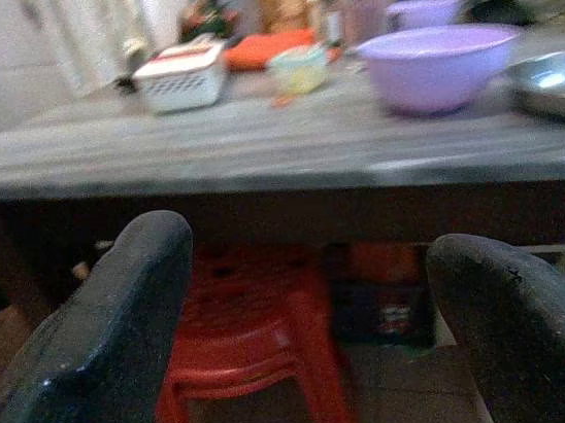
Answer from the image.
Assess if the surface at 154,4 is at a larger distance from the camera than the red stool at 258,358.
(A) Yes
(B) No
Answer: (A)
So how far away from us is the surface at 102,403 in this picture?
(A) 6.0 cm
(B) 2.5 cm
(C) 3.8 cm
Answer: (A)
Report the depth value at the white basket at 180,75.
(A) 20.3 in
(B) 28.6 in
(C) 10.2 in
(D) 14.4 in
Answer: (A)
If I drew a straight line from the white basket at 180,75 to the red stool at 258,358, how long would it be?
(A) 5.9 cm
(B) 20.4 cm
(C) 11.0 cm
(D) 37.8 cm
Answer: (D)
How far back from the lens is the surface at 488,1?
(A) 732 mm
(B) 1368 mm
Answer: (A)
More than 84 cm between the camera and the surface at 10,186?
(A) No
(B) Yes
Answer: (A)
